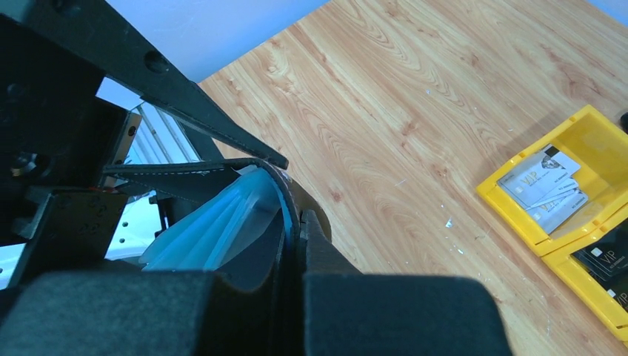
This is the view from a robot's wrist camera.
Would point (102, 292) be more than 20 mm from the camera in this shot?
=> yes
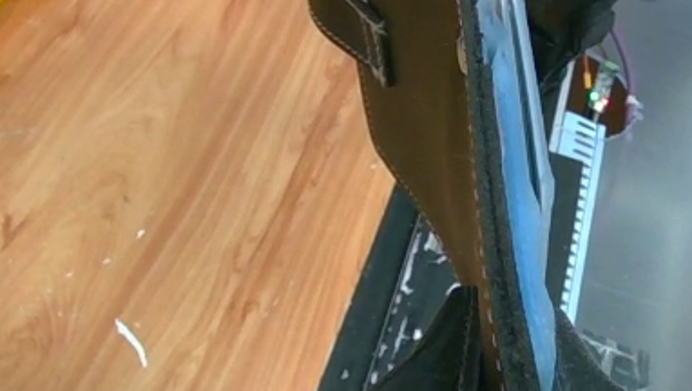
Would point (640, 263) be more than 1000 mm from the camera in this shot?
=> no
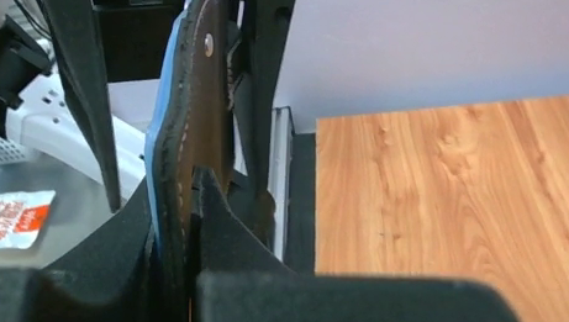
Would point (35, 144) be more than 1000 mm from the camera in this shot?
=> no
